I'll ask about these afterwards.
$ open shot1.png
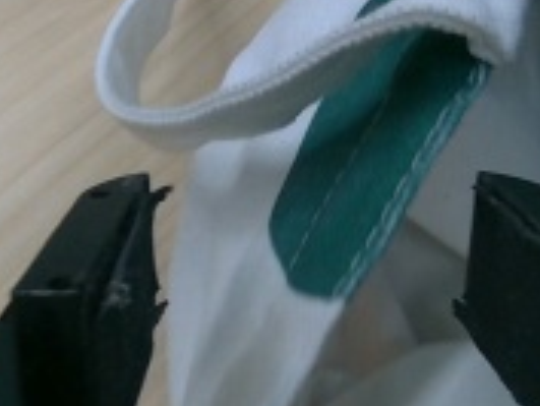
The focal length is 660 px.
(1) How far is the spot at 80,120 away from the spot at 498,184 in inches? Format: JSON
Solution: {"result_in": 7.4}
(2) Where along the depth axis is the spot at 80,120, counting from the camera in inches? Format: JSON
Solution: {"result_in": 9.8}
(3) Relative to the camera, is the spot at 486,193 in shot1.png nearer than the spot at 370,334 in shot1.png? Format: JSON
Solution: {"result": true}
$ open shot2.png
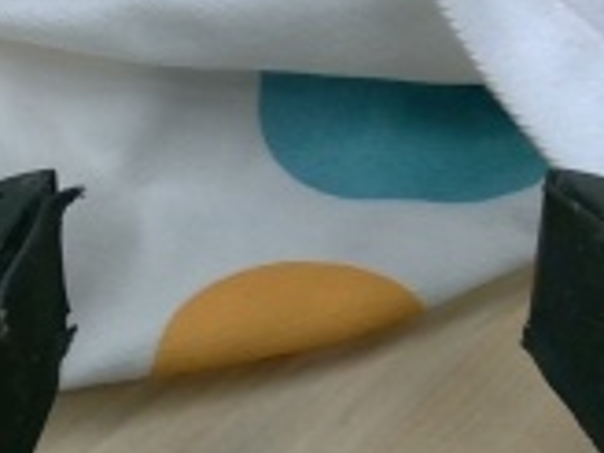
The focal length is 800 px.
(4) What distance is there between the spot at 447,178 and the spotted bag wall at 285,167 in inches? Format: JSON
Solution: {"result_in": 1.3}
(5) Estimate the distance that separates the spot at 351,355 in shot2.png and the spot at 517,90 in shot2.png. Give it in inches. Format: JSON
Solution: {"result_in": 2.6}
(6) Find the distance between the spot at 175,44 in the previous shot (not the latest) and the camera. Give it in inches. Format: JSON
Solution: {"result_in": 10.5}
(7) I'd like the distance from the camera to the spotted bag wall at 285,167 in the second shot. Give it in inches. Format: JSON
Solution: {"result_in": 6.4}
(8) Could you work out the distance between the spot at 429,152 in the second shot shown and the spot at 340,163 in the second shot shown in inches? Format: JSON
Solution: {"result_in": 0.7}
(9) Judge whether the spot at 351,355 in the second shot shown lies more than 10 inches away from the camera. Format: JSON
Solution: {"result": false}
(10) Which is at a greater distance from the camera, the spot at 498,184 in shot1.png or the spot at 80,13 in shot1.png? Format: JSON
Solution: {"result": "spot at 80,13 in shot1.png"}
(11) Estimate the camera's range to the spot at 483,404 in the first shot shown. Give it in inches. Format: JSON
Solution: {"result_in": 6.7}
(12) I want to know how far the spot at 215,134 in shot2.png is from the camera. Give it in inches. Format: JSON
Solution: {"result_in": 6.5}
